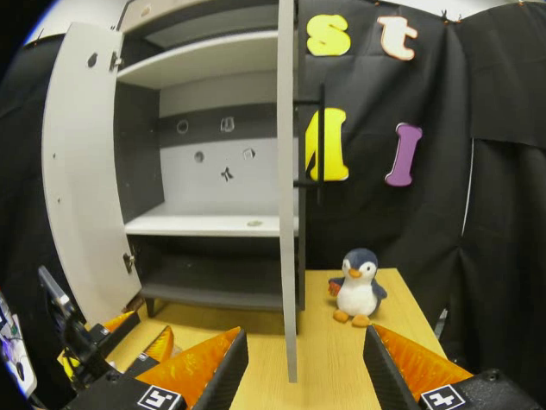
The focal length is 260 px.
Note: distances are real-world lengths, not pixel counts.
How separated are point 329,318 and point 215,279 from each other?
376 millimetres

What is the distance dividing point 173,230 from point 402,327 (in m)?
0.699

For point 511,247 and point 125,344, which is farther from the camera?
point 511,247

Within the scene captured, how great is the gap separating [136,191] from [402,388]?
0.834 meters

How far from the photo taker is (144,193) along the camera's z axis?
30.64 inches

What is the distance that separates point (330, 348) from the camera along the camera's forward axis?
0.566 metres

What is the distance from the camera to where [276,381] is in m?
0.458

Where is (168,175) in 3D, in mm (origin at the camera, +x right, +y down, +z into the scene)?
(-374, -130, 875)

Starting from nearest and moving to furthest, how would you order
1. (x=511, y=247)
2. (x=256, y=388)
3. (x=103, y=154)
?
1. (x=256, y=388)
2. (x=103, y=154)
3. (x=511, y=247)

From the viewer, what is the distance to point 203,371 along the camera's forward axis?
0.091 meters

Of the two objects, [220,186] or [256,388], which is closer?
[256,388]

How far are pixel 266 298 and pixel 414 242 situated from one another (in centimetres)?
82.9

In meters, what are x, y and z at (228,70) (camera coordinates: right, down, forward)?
(-0.133, -0.428, 0.611)

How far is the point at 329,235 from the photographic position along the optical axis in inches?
44.76

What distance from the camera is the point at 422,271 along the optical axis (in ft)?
3.720

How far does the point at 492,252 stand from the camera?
2.674 ft

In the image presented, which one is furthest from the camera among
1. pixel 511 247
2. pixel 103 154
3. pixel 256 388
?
pixel 511 247

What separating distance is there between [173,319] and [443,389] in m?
0.837

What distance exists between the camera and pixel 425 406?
0.047m

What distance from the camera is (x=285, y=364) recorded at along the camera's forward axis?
0.518 m

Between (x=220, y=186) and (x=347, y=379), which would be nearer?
(x=347, y=379)

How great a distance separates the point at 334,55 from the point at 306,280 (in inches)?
42.07

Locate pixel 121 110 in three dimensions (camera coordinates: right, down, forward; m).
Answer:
(-0.450, -0.337, 0.601)
